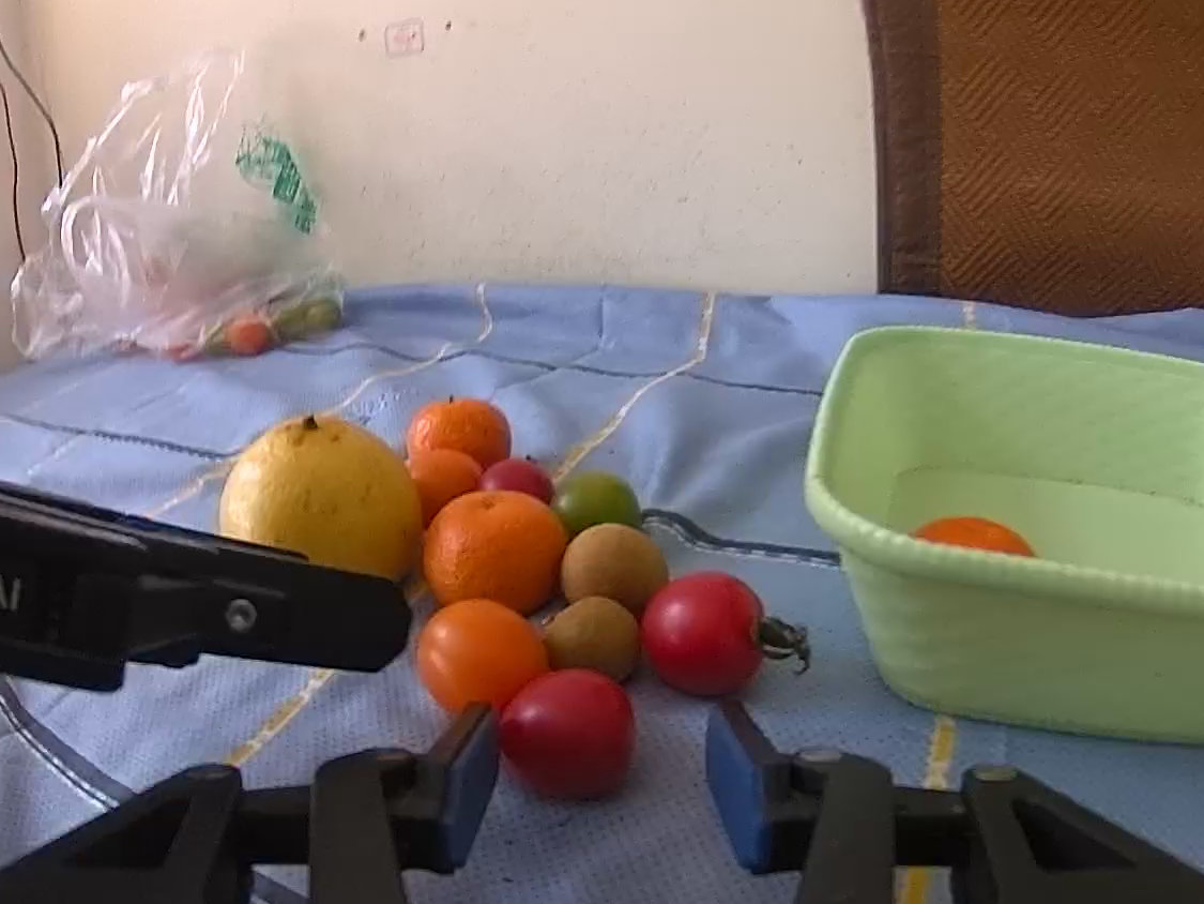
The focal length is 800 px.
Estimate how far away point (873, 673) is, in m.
0.192
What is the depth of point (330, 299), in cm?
58.7
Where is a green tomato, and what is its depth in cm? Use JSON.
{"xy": [590, 499], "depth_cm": 24.2}
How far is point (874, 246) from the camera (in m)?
0.426
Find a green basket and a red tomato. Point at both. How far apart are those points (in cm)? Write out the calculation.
Green basket: pixel (1178, 461), depth ≈ 24.2 cm
Red tomato: pixel (565, 732), depth ≈ 15.6 cm
Difference in the image plane ≈ 23.5 cm
Depth difference = 24.2 − 15.6 = 8.6 cm
Straight-line distance = √(difference in the image plane² + depth difference²) = √(23.5² + 8.6²) = 25.0 cm
